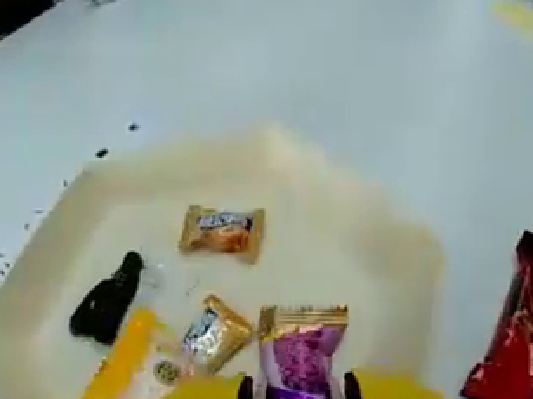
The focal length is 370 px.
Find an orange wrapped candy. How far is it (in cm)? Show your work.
Position in the image: (224, 233)
Opposite edges: (184, 224), (261, 236)
Size in the image = sqrt((261 - 184)^2 + (236 - 224)^2) = 78 px
Actual size: about 4.1 cm
Depth = focal length * actual size / size in the image = 370 * 4.1 / 78 = 19.4 cm
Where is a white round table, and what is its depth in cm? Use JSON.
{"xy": [417, 71], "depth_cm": 29.7}
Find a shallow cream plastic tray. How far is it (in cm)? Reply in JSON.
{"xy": [54, 297], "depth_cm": 16.0}
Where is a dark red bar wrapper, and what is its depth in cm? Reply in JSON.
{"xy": [518, 325], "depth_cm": 13.9}
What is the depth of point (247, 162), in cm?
20.1
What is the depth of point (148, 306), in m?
0.163
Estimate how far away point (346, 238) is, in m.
0.177
